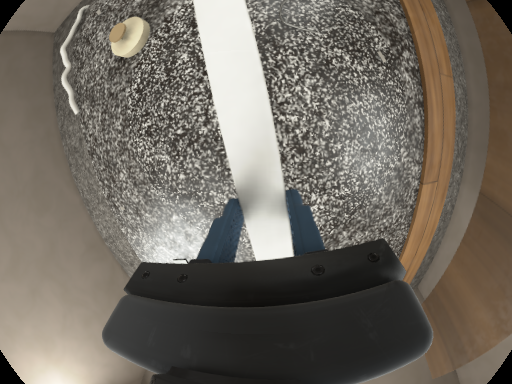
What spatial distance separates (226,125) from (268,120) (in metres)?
0.03

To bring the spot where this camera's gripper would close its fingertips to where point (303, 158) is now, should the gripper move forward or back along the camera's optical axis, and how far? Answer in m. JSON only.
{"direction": "forward", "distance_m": 0.251}

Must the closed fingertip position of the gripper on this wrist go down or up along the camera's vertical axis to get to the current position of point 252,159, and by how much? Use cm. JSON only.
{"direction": "up", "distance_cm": 3.4}

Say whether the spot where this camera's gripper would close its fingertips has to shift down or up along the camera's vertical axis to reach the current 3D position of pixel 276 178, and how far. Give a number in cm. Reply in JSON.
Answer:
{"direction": "up", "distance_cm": 2.0}

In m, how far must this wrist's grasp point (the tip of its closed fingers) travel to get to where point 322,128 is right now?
0.30

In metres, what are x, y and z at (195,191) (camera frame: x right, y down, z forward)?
(-0.159, -0.001, 0.457)

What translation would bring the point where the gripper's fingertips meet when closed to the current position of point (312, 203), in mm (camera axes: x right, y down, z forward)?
(139, 19, 299)

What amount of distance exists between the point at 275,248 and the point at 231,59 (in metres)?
0.16

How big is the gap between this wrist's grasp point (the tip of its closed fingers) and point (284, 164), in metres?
0.28

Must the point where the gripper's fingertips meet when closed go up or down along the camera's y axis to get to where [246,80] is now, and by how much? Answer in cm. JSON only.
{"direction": "up", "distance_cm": 8.5}

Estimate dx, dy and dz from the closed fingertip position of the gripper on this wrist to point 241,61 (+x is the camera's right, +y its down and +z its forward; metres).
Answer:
(-0.017, -0.098, -0.053)

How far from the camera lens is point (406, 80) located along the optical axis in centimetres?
28.6

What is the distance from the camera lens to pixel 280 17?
260 millimetres

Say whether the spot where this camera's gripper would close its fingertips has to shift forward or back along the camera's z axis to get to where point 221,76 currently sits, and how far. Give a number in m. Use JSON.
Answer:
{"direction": "back", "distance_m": 0.047}

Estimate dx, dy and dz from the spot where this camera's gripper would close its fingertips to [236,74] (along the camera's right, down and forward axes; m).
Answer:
(-0.020, -0.089, -0.048)

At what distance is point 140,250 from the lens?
585 millimetres

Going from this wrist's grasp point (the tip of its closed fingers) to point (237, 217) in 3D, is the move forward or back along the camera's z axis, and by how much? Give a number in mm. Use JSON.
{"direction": "back", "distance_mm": 19}

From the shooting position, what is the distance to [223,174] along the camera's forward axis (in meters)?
0.43

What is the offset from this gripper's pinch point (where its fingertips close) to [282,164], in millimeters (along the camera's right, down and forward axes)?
(54, -74, 261)

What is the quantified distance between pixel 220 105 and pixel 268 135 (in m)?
0.04
